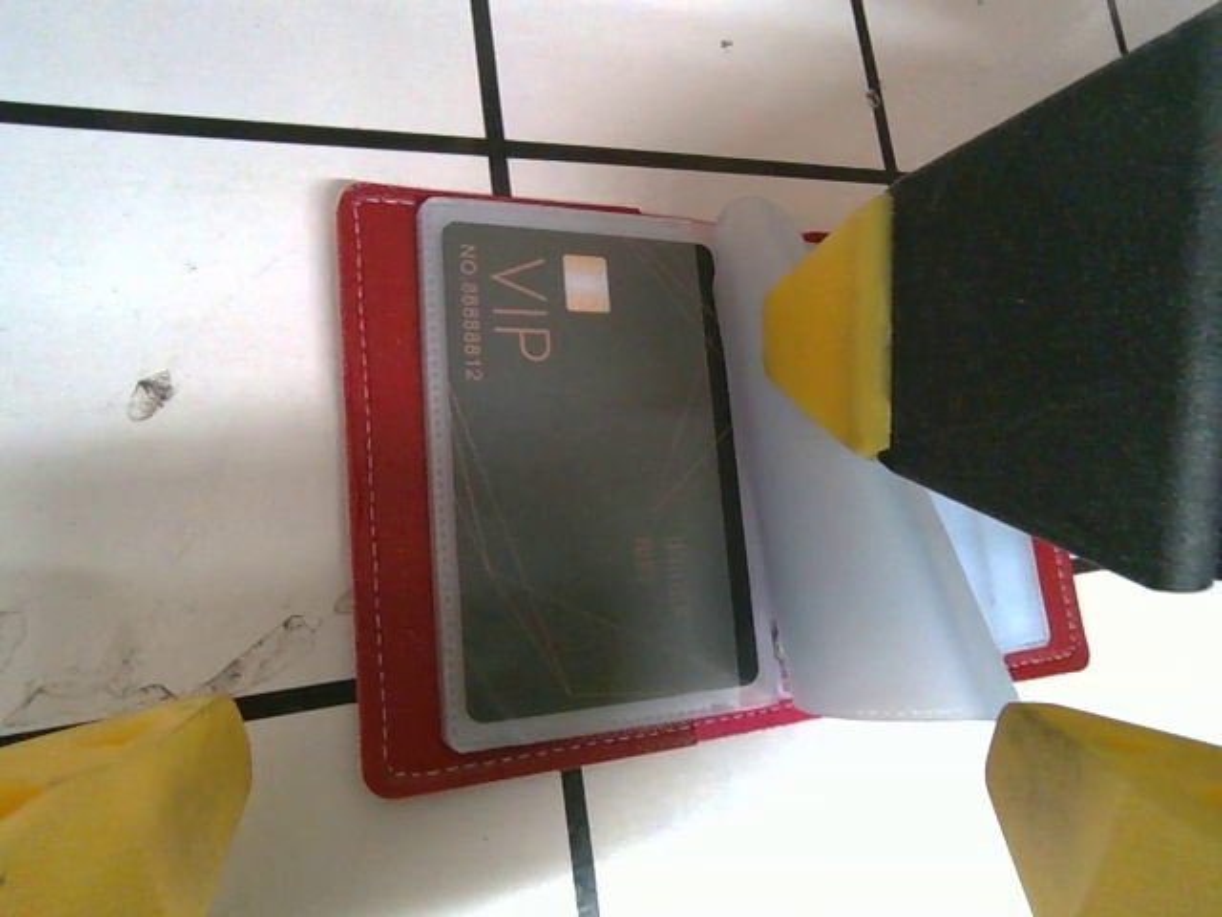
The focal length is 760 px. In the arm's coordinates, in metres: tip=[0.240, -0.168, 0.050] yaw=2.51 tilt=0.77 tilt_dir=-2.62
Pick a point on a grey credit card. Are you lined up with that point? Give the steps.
Grey credit card: pixel (604, 593)
Spot straight below the gripper: (543, 713)
Offset right in the picture ≈ 0.010 m
Offset up in the picture ≈ 0.020 m
Picture right, in the arm's axes = (cos(yaw), sin(yaw)) = (cos(2.51), sin(2.51)) = (-0.807, 0.590)
Picture up, in the arm's axes = (-sin(yaw), cos(yaw)) = (-0.590, -0.807)
Move = offset right * picture right + offset up * picture up = 0.010 * (-0.807, 0.590) + 0.020 * (-0.590, -0.807) = (-0.020, -0.010) m
New position = tip + move = (0.240, -0.168) + (-0.020, -0.010) = (0.220, -0.178) m
Length of the move = sqrt((-0.020)^2 + (-0.010)^2) = 0.022 m
Lined up (within 0.02 m)? 0.022 >= 0.02, so no
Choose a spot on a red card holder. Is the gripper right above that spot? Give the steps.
Red card holder: pixel (409, 759)
Spot straight below the gripper: (543, 713)
Offset right in the picture ≈ -0.020 m
Offset up in the picture ≈ -0.008 m
Picture right, in the arm's axes = (cos(yaw), sin(yaw)) = (cos(2.51), sin(2.51)) = (-0.807, 0.590)
Picture up, in the arm's axes = (-sin(yaw), cos(yaw)) = (-0.590, -0.807)
Move = offset right * picture right + offset up * picture up = -0.020 * (-0.807, 0.590) + (-0.008) * (-0.590, -0.807) = (0.021, -0.005) m
New position = tip + move = (0.240, -0.168) + (0.021, -0.005) = (0.261, -0.173) m
Length of the move = sqrt(0.021^2 + (-0.005)^2) = 0.022 m
Lined up (within 0.02 m)? 0.022 >= 0.02, so no
